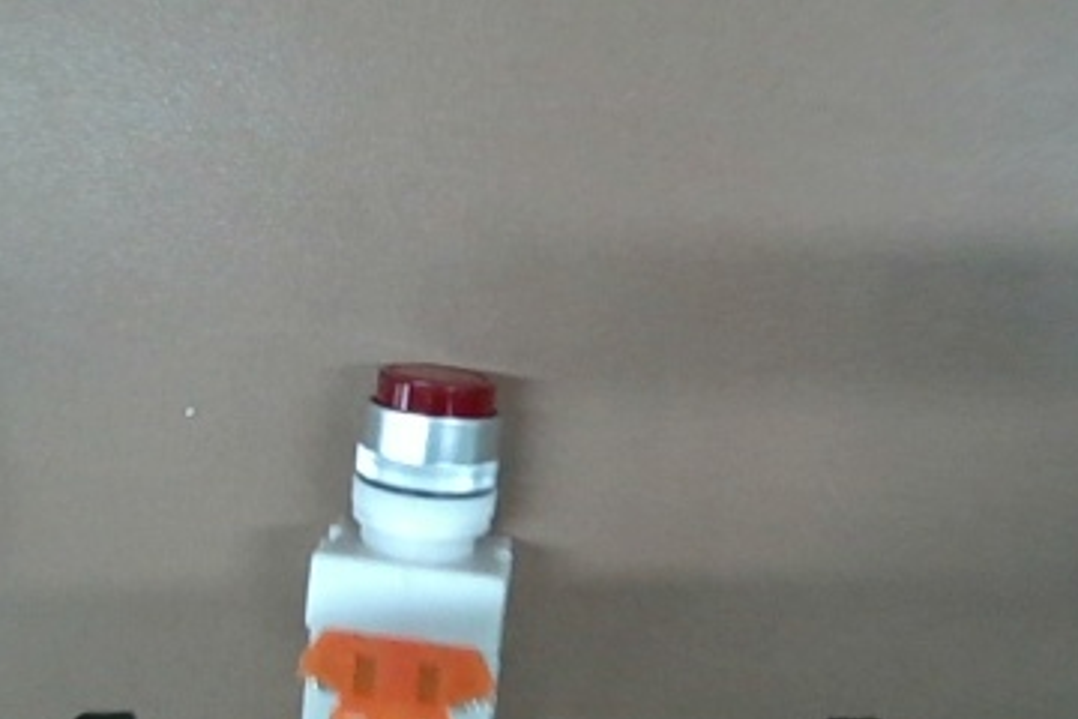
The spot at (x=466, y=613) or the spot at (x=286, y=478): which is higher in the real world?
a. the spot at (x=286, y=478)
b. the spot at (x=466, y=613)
b
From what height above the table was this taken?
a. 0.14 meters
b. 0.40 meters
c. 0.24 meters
c
